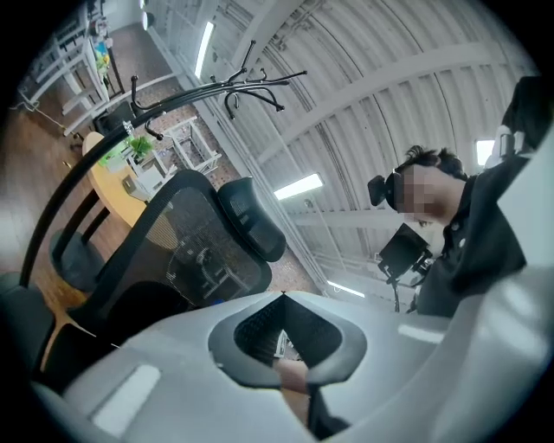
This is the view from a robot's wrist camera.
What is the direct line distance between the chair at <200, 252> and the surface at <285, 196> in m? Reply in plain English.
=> In the real scene, the chair at <200, 252> and the surface at <285, 196> are separated by 2.09 metres, point to point.
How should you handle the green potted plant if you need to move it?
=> Hold the pot, keep it upright.
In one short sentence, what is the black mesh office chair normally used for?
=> It is used for sitting on, usually while working at a desk.
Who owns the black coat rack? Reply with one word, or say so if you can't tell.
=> Unknown
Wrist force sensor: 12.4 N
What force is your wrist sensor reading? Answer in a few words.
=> It reads 12.4 N.
